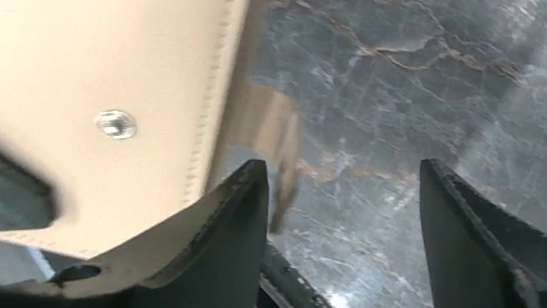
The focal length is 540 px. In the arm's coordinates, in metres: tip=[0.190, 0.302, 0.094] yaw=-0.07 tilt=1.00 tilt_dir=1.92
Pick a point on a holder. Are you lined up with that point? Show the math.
Holder: pixel (69, 43)
Spot straight below the gripper: (456, 149)
Gap right in the picture: about -0.043 m
Gap up in the picture: about 0.032 m
Picture right, in the arm's axes = (cos(yaw), sin(yaw)) = (cos(-0.07), sin(-0.07)) = (0.998, -0.070)
Picture up, in the arm's axes = (-sin(yaw), cos(yaw)) = (0.070, 0.998)
Move = gap right * picture right + gap up * picture up = -0.043 * (0.998, -0.070) + 0.032 * (0.070, 0.998) = (-0.041, 0.035) m
New position = tip + move = (0.190, 0.302) + (-0.041, 0.035) = (0.149, 0.337) m
Distance to move = sqrt((-0.041)^2 + 0.035^2) = 0.054 m
Lined up (within 0.02 m)? 0.054 >= 0.02, so no
